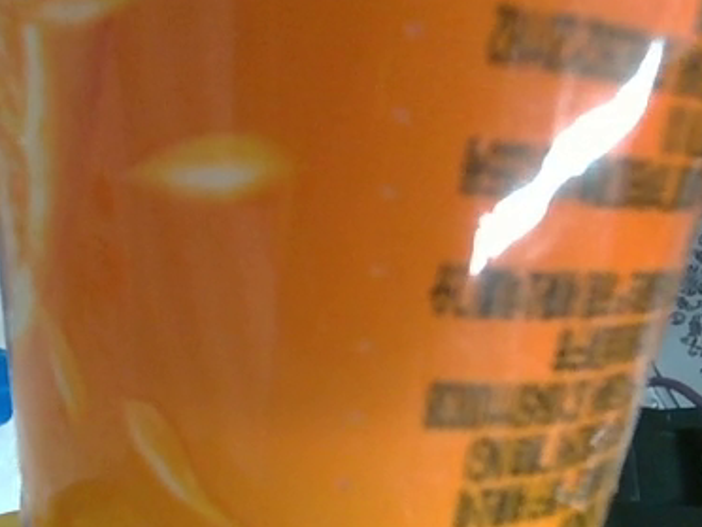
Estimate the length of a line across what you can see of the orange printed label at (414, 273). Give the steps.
True size ~ 5.4 cm
Edges: (0, 273), (682, 273)
Size in pixels = 682 - 0 = 682 px
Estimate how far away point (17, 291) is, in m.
0.060
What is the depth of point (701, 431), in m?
0.369
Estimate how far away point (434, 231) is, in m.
0.046
